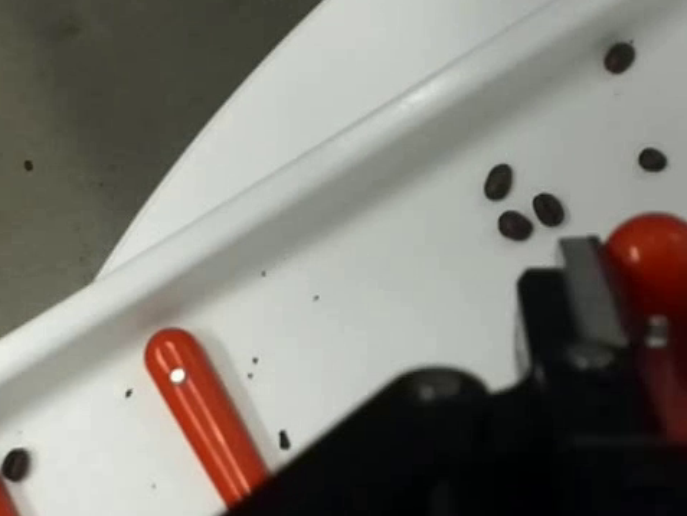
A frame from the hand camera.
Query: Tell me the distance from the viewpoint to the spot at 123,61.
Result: Approximately 1.174m.
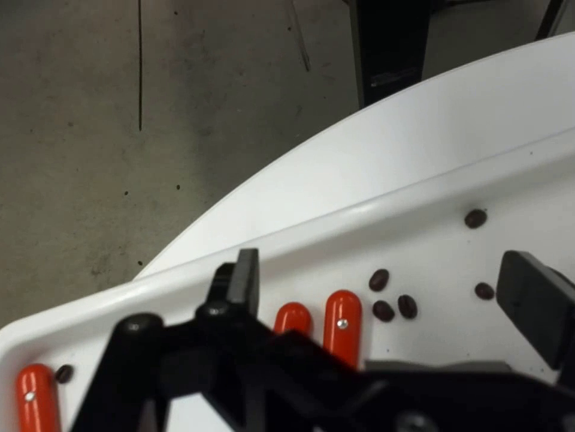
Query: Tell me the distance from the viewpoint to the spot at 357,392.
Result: Approximately 0.081m.
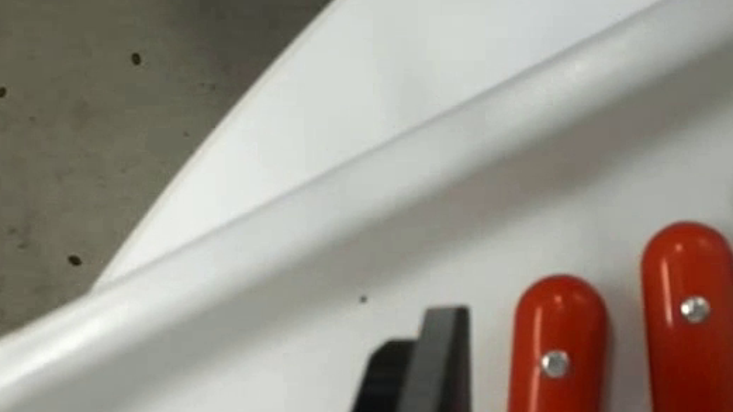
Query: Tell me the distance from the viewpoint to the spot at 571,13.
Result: Approximately 0.205m.
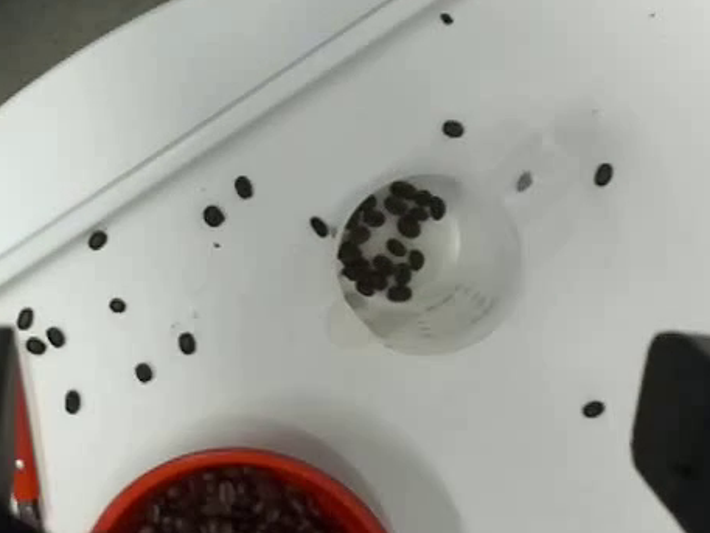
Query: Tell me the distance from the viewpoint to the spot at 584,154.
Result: Approximately 0.607m.
